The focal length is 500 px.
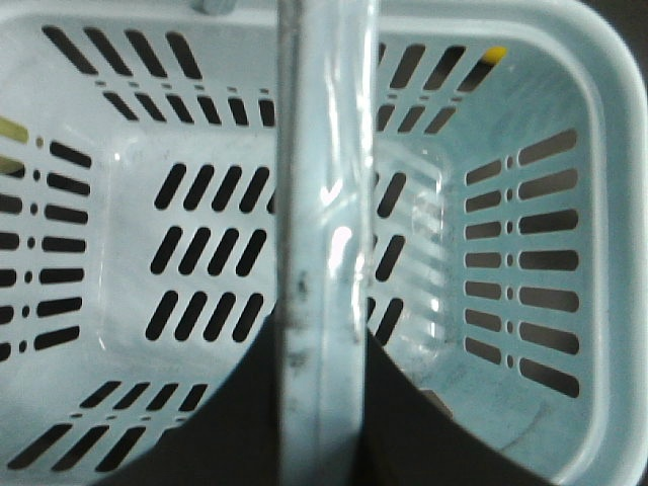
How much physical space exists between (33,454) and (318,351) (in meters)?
0.208

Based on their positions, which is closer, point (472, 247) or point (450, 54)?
point (450, 54)

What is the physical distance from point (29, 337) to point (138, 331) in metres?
0.065

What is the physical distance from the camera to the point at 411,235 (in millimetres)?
317

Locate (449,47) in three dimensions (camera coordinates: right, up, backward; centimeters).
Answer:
(5.6, 7.2, -20.6)

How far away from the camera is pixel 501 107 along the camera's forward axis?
9.32 inches

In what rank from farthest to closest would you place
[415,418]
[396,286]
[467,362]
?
[396,286], [467,362], [415,418]

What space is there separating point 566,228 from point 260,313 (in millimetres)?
184

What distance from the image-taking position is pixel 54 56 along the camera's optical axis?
0.743 feet

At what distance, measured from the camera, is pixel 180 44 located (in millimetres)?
217

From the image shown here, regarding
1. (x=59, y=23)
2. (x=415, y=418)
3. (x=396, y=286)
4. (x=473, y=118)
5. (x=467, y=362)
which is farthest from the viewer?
(x=396, y=286)

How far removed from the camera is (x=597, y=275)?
193 mm

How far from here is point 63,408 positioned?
0.853ft

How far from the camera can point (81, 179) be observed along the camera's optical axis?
0.975 ft

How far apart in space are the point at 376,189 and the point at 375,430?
0.814ft

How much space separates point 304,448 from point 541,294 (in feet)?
0.618

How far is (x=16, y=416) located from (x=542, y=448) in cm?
23.5

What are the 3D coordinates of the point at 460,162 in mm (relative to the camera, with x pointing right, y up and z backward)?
(88, 35, -298)

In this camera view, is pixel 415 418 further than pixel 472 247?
No

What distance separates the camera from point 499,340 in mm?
264

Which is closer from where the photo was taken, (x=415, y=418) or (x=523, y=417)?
(x=415, y=418)

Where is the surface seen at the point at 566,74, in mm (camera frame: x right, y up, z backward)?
(99, 57, -196)

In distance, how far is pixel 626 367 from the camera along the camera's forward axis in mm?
188
